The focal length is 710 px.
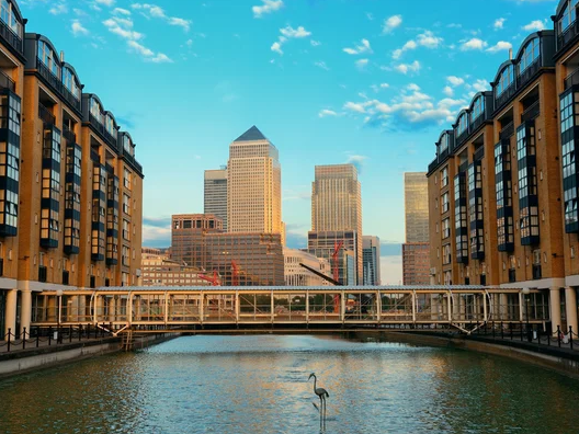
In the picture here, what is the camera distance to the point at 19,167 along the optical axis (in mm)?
63844

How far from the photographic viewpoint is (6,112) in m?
60.4

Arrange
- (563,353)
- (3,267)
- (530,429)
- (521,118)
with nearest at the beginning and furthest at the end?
(530,429)
(563,353)
(3,267)
(521,118)

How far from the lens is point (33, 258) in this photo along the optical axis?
68353mm

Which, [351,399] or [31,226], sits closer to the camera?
[351,399]

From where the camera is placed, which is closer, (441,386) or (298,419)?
(298,419)

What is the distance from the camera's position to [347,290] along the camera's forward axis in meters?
71.2

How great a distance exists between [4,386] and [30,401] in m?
5.91

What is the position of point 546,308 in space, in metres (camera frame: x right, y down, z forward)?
(27.48, 9.79, 76.09)

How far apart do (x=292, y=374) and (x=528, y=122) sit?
40899mm

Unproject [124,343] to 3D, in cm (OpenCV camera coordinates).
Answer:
(-1744, 1338, 7460)

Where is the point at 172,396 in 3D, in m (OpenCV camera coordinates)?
(-6.24, 9.57, 37.74)

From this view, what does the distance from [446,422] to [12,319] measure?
152 ft

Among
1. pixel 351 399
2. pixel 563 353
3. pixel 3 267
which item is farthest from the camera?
pixel 3 267

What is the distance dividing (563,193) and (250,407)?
42.8 metres

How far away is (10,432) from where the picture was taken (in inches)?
1071

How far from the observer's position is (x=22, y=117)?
2665 inches

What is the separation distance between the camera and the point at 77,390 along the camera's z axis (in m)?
39.0

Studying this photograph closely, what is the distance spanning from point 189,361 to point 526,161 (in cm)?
4039

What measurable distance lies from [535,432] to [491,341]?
3742 centimetres

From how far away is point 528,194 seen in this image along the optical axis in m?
74.0

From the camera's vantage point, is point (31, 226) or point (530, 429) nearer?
point (530, 429)

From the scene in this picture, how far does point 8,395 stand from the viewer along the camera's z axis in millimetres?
36377
